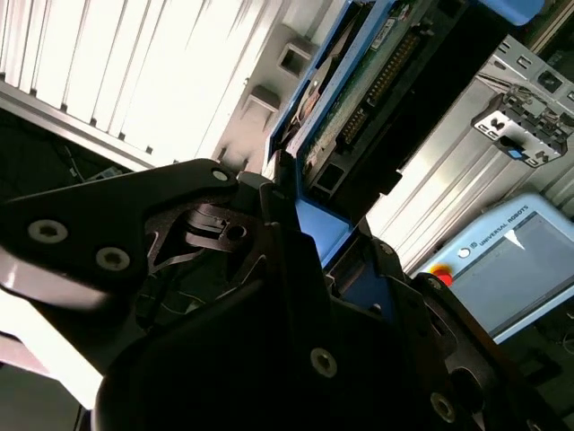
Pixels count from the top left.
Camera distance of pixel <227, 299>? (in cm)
8.0 cm

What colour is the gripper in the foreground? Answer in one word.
Black

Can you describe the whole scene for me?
A black robot gripper fills the lower part of the view, next to a blue-framed part with an electronic board and connectors. Behind it is a bright, grooved metal surface with a small metal part with ports on it. A touchscreen controller marked Universal Robots sits at the right.

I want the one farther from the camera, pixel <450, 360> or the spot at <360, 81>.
the spot at <360, 81>

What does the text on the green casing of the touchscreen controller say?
The casing is light blue rather than green, and the text on it reads "Universal Robots".

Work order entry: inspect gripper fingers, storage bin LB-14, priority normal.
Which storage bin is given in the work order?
Bin LB-14

